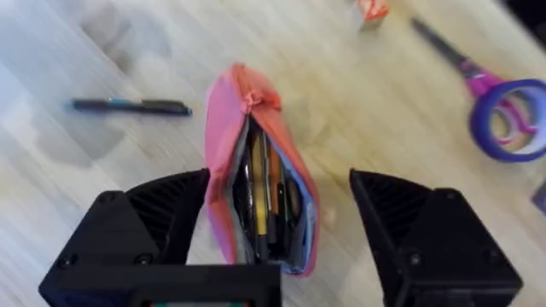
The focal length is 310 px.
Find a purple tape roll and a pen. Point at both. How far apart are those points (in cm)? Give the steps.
Purple tape roll: at (512, 119), depth ≈ 38.2 cm
Pen: at (132, 106), depth ≈ 36.0 cm
Offset in the image plane ≈ 45.6 cm
Depth offset = 38.2 - 36.0 = 2.2 cm
Distance = √(offset in the image plane² + depth offset²) = √(45.6² + 2.2²) = 45.7 cm
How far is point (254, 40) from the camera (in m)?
0.380
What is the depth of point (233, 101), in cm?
28.4
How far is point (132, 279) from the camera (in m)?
0.101
